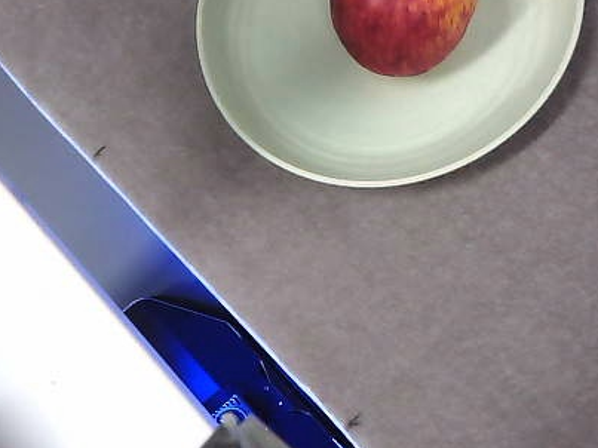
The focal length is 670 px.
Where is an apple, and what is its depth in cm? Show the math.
Position in the image: (405, 11)
Opposite edges: (331, 16), (472, 16)
Apparent size = 472 - 331 = 141 px
Real size ≈ 6.7 cm
Depth = focal length × real size / apparent size = 670 × 6.7 / 141 = 31.8 cm
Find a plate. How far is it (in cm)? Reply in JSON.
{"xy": [347, 104], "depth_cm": 38.0}
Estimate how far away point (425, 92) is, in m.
0.371
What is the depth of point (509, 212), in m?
0.352
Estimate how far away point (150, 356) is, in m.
0.388
